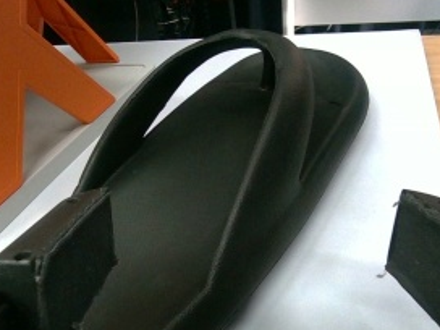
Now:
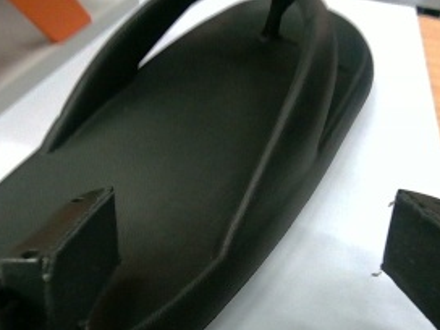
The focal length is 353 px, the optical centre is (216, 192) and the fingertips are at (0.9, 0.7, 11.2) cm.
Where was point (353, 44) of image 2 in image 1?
[346, 78]
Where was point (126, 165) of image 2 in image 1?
[134, 219]
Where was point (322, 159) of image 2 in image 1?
[310, 190]
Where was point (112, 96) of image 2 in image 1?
[125, 160]
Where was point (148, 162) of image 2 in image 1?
[152, 214]
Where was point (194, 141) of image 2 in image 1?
[194, 190]
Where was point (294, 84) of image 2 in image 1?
[266, 123]
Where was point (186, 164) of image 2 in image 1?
[185, 211]
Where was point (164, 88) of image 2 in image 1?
[169, 147]
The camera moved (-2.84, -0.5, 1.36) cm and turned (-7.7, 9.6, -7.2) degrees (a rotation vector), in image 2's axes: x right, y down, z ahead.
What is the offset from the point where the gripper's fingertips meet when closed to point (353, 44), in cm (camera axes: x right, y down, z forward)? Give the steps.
Same point in image 1: (346, 78)
Lens distortion: small
With the camera's turn undone = (346, 78) rotated by (7.7, -9.6, 7.2) degrees = (303, 44)
Disparity in x = 303 - 353 = -50 px
Pixels from centre = 303 - 216 = 87 px
Depth = (focal length * move right - pixels from centre * move ahead) / disparity = (353 * (-2.84) - 87 * 1.36) / (-50) = (-1002.52 - 118.32) / (-50) = -1120.84 / (-50) = 22.4 cm
Right of the camera: about 8.8 cm
Down from the camera: about -9.5 cm
From the fingertips = (right, down, depth) - fingertips = (8.8, -9.5, 22.4) - (0.9, 0.7, 11.2) = (7.9, -10.2, 11.2) cm
Between the fingers? no
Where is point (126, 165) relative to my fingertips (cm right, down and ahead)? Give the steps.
Same point in image 1: (134, 219)
Lens distortion: small
With the camera's turn undone = (134, 219) rotated by (7.7, -9.6, 7.2) degrees = (69, 157)
Disparity in x = 69 - 126 = -57 px
Pixels from centre = 69 - 216 = -147 px
Depth = (focal length * move right - pixels from centre * move ahead) / disparity = (353 * (-2.84) - (-147) * 1.36) / (-57) = (-1002.52 - (-199.92)) / (-57) = -802.6 / (-57) = 14.1 cm
Right of the camera = (x - centre x) * depth / focal length = (126 - 216) * 14.1 / 353 = -3.6 cm
Down from the camera = (y - centre y) * depth / focal length = (165 - 192) * 14.1 / 353 = -1.1 cm
From the fingertips = (right, down, depth) - fingertips = (-3.6, -1.1, 14.1) - (0.9, 0.7, 11.2) = (-4.5, -1.8, 2.9) cm
Between the fingers? no
